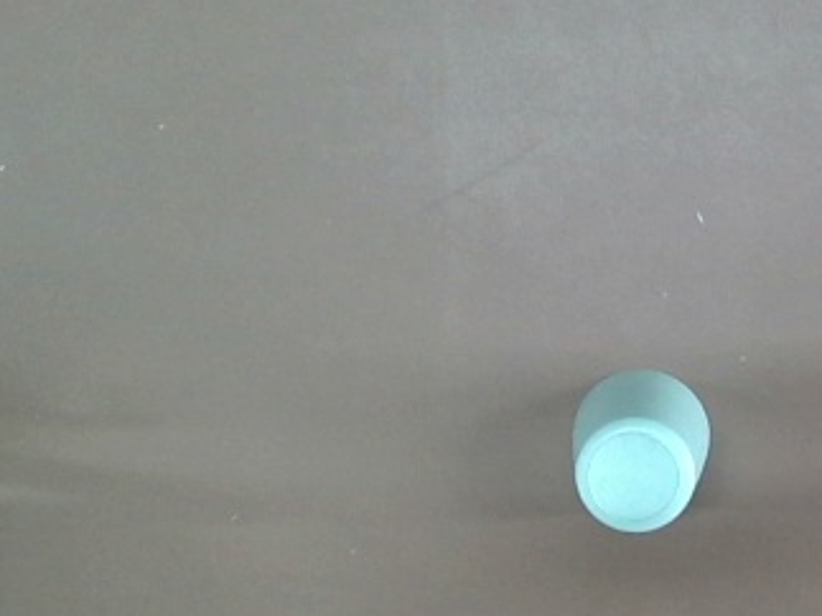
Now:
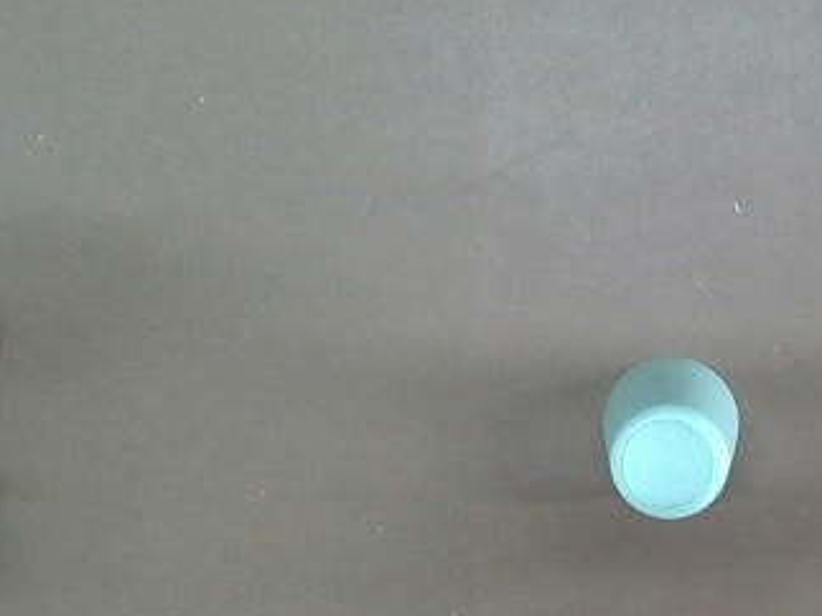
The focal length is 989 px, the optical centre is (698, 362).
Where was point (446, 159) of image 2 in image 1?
[407, 178]
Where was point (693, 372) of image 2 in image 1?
[661, 384]
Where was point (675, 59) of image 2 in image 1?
[633, 72]
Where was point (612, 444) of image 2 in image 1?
[577, 458]
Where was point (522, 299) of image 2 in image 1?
[488, 316]
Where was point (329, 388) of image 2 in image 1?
[298, 411]
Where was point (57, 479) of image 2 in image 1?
[28, 511]
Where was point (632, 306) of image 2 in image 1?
[598, 320]
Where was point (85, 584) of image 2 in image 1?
[59, 615]
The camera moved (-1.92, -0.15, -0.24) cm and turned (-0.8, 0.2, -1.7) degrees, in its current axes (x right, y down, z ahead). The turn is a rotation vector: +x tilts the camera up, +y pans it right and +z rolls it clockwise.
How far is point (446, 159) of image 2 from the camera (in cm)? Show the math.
Match in image 1: (407, 178)
Lens distortion: small
Corrected for the turn = (407, 178) rotated by (0.8, -0.2, 1.7) degrees = (408, 155)
Shift in x = 408 - 446 = -38 px
Pixels from centre = 408 - 698 = -290 px
Depth = (focal length × move right - pixels from centre × move ahead) / shift = (989 × (-1.92) - (-290) × (-0.24)) / (-38) = (-1898.88 - 69.6) / (-38) = -1968.48 / (-38) = 51.8 cm
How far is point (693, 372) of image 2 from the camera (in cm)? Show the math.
Match in image 1: (661, 384)
Lens distortion: small
Corrected for the turn = (661, 384) rotated by (0.8, -0.2, 1.7) degrees = (657, 369)
Shift in x = 657 - 693 = -36 px
Pixels from centre = 657 - 698 = -41 px
Depth = (focal length × move right - pixels from centre × move ahead) / shift = (989 × (-1.92) - (-41) × (-0.24)) / (-36) = (-1898.88 - 9.84) / (-36) = -1908.72 / (-36) = 53.0 cm
